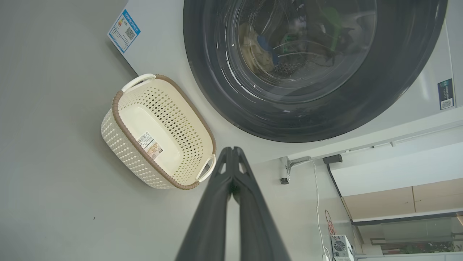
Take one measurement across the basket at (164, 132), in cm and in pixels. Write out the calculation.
Actual size ≈ 24.6 cm
Edges: (125, 164), (195, 108)
Size in pixels = √((195 - 125)² + (164 - 108)²) = 90 px
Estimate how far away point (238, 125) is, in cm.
48.6
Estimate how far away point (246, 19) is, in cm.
40.8
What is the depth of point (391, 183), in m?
3.24
